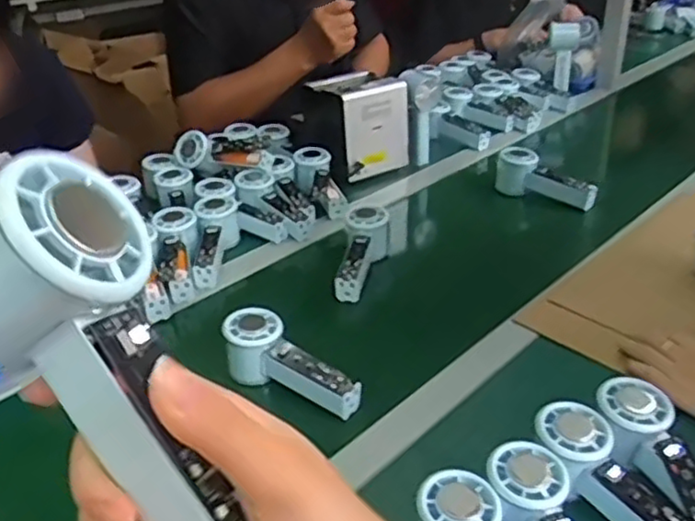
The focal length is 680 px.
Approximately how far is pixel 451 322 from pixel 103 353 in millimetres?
1052

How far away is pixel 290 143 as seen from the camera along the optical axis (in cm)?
111.8

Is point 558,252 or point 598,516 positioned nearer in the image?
point 598,516

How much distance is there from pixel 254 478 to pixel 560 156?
57.69 inches

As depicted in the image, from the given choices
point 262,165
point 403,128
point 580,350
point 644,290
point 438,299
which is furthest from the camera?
point 438,299

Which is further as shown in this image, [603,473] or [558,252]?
[558,252]

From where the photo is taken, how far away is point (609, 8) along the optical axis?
53.16 inches

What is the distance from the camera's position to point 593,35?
1.384 meters

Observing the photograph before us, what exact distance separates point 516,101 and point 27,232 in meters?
1.188

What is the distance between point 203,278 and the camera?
32.12 inches

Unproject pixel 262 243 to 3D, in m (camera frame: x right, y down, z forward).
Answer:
(-0.116, -0.024, 0.923)

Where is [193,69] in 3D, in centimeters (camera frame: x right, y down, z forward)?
(-28.3, -35.1, 124.8)

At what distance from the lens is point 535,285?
1129 millimetres

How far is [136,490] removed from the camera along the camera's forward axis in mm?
229

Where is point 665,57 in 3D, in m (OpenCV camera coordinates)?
(0.886, -0.567, 1.915)

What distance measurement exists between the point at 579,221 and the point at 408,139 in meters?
0.300

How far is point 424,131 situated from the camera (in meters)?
1.111

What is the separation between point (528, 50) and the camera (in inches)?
58.60

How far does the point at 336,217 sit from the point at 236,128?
0.994 feet

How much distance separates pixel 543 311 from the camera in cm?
74.4

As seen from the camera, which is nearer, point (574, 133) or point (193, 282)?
point (193, 282)

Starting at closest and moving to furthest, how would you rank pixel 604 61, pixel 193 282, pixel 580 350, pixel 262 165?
pixel 580 350 < pixel 193 282 < pixel 262 165 < pixel 604 61

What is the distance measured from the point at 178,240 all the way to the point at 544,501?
541 millimetres
